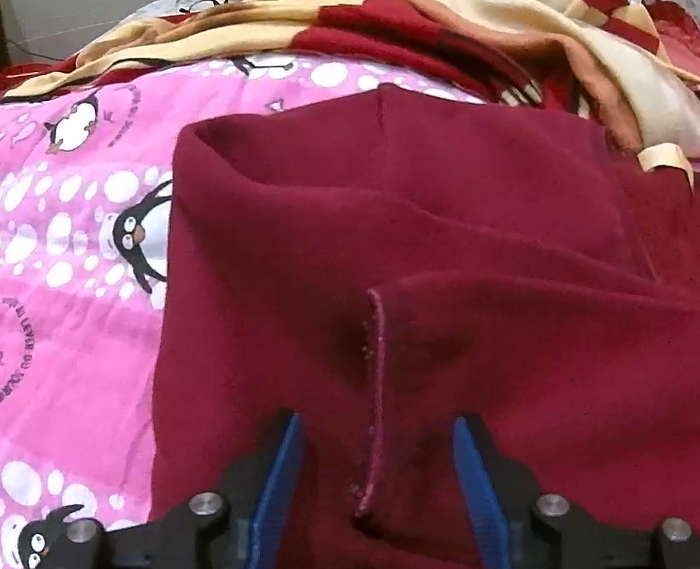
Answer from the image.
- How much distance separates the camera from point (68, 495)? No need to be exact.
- 5 inches
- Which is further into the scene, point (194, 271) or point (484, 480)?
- point (194, 271)
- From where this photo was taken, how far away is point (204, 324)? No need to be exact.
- 5 inches
